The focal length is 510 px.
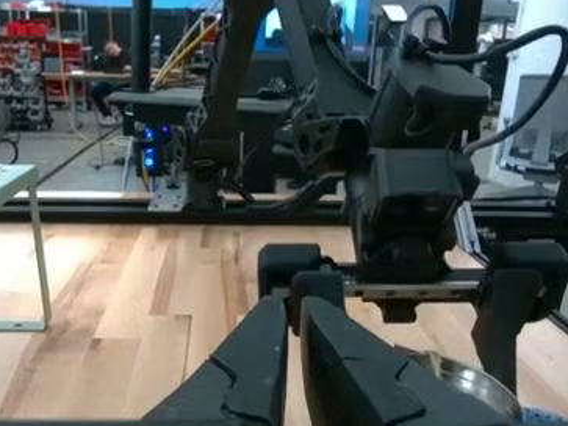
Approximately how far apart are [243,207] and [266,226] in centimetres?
5.1

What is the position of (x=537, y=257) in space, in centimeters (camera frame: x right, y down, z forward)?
(14.2, 2.5, 29.4)

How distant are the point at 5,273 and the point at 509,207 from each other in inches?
26.05

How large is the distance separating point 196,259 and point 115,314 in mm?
143

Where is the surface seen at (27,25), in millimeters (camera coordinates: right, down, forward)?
(-1670, -1217, 3203)

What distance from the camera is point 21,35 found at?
3.20 m

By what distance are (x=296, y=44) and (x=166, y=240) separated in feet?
1.00

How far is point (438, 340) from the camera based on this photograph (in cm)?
45.2

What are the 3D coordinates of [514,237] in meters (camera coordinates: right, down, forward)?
(0.322, 0.035, 0.733)

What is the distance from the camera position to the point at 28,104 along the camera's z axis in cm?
332.3

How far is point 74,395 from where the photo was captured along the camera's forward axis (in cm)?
34.1

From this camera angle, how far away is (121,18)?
11.010ft

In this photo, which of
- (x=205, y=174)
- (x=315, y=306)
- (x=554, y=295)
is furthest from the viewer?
(x=205, y=174)

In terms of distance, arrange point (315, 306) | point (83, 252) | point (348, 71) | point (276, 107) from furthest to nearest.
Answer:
point (276, 107) > point (83, 252) > point (348, 71) > point (315, 306)

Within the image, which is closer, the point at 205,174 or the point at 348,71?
the point at 348,71

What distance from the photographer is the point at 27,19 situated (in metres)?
3.24

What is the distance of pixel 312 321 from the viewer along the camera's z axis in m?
0.09

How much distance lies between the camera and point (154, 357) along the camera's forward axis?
397mm

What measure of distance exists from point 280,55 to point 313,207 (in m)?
0.44

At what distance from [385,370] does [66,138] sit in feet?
11.88

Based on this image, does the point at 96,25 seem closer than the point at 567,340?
No

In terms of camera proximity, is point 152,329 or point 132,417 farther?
point 152,329

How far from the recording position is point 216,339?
43.0 cm
